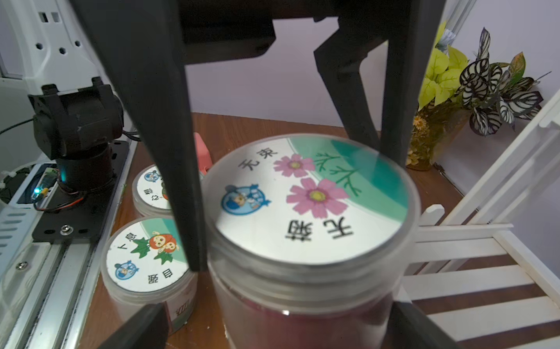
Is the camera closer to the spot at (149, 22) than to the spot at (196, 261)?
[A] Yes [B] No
A
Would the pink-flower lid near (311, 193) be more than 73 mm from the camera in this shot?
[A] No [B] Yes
B
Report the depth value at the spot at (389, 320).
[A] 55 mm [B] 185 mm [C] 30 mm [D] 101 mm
D
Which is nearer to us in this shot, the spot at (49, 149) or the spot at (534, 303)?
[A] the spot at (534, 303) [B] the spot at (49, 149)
A
